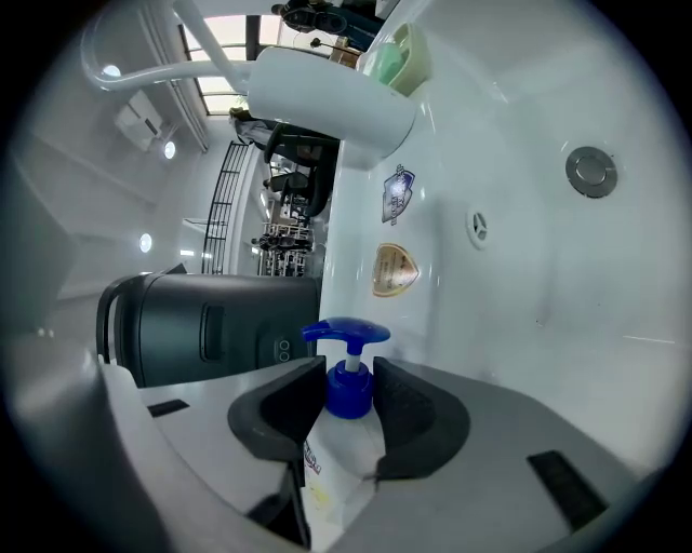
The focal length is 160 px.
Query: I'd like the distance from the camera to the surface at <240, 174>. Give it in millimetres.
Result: around 4382 mm
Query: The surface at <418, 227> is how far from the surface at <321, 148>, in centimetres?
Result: around 101.1 cm
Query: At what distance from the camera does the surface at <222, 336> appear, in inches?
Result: around 11.3 in
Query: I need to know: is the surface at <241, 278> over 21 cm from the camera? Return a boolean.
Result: true
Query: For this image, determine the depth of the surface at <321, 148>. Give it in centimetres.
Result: around 78.4 cm
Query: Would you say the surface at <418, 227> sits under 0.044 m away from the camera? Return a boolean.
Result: false
